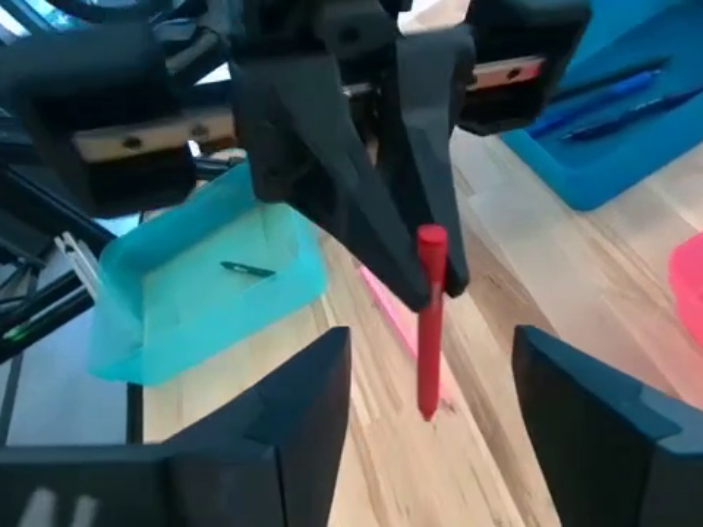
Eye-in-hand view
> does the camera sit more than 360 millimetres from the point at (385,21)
No.
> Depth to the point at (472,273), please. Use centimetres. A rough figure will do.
42 centimetres.
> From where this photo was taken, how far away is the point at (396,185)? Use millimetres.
148 millimetres.
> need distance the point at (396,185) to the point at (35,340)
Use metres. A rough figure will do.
0.73 metres.
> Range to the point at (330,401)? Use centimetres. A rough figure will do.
8 centimetres.
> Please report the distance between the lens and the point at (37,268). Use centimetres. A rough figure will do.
273 centimetres.
